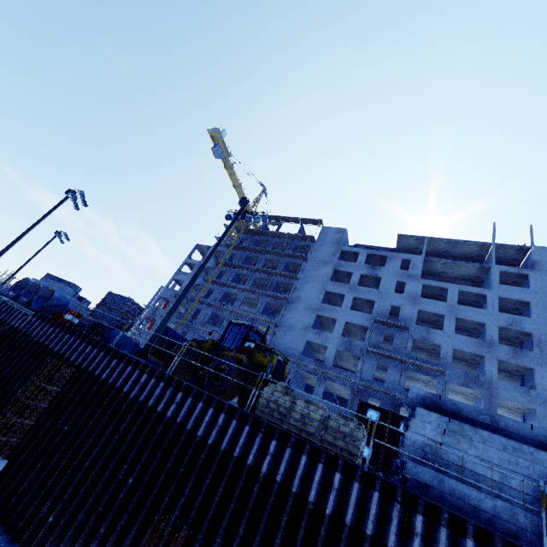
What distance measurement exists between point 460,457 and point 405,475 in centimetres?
159

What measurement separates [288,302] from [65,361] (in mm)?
29725

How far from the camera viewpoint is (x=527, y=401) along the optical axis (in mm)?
25828

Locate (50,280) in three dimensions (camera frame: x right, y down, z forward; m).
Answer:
(-20.02, 0.65, 24.59)

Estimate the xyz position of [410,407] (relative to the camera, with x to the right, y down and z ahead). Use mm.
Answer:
(4557, 4444, 9086)

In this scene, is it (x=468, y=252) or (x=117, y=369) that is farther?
(x=468, y=252)

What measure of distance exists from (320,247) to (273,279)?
9.44m

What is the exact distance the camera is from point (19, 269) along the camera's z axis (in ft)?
124

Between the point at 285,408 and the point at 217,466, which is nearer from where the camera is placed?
the point at 217,466

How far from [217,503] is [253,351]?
6.59m

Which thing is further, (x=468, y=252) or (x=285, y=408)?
(x=468, y=252)

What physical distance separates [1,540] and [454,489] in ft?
44.9

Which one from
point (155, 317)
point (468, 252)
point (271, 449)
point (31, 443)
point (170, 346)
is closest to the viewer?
point (271, 449)

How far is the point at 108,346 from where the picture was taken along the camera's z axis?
1269cm

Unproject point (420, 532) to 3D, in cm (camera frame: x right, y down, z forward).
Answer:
(344, 608, 641)

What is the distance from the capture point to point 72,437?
410 inches

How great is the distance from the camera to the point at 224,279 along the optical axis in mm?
46625

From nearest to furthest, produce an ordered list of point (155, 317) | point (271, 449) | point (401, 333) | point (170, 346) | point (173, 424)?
point (271, 449) → point (173, 424) → point (170, 346) → point (401, 333) → point (155, 317)

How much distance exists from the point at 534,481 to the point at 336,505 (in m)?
5.00

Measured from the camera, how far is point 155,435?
9539 mm

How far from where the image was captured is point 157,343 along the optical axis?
1714cm

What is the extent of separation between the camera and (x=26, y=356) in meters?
13.8

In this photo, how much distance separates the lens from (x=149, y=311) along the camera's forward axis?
4700cm
